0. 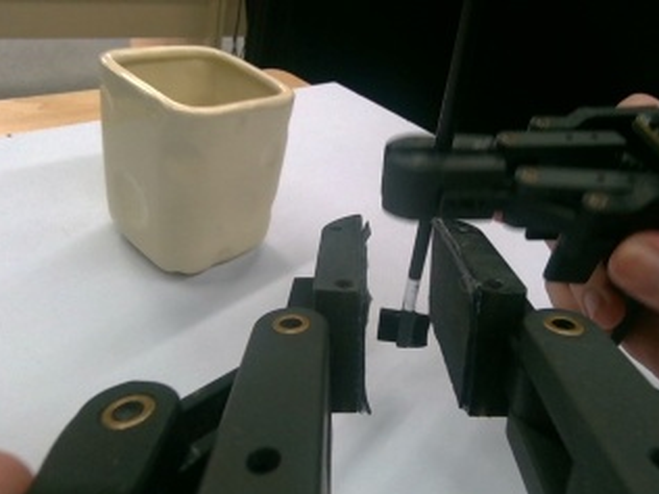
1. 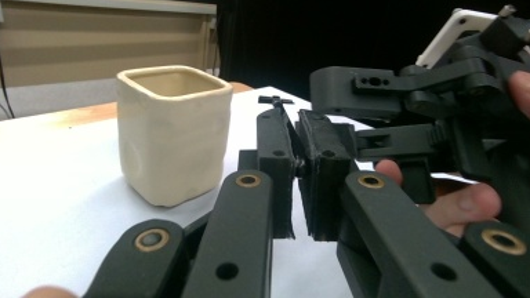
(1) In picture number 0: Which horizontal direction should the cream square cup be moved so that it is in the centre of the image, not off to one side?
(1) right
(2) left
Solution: (1)
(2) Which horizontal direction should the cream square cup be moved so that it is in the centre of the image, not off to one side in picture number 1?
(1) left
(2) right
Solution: (2)
